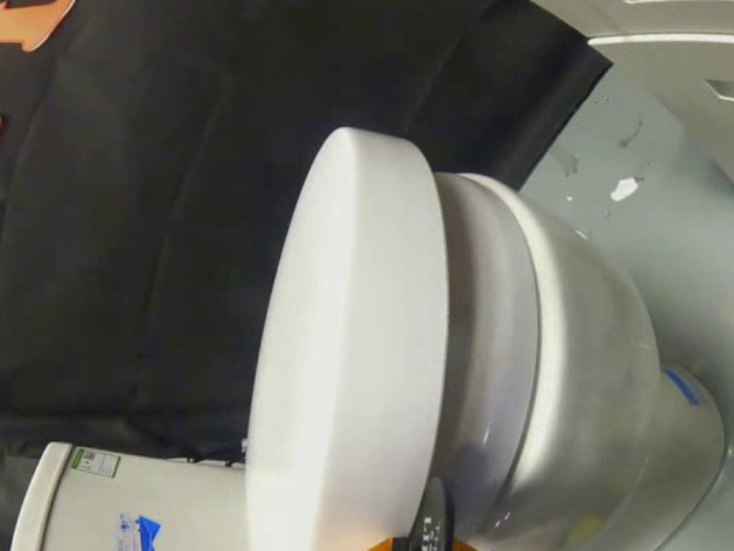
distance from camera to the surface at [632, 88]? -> Approximately 0.680m.
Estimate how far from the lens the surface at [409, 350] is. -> Approximately 0.123m.
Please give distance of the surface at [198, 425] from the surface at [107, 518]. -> Approximately 0.898m.
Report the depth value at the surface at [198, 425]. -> Approximately 1.263m.
